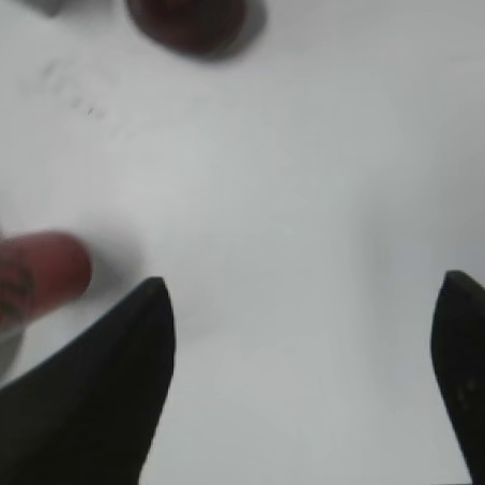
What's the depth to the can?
28.8 cm
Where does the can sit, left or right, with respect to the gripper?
Left
